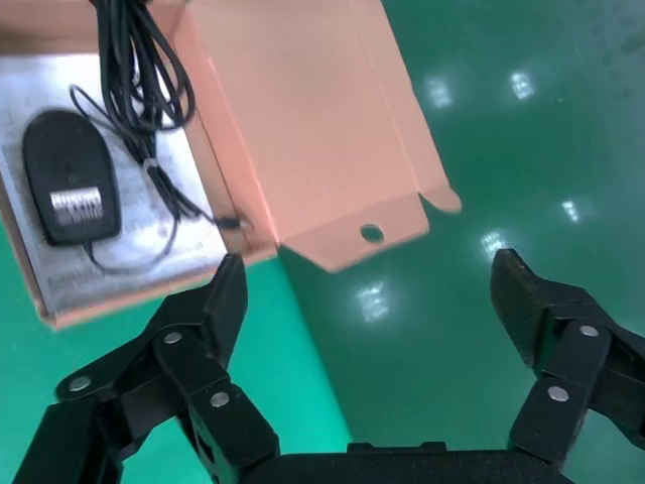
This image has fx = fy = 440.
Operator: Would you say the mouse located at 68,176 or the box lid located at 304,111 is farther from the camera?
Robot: the box lid
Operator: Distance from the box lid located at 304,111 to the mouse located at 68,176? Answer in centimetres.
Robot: about 21.0cm
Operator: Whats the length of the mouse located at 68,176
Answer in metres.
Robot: about 0.110m
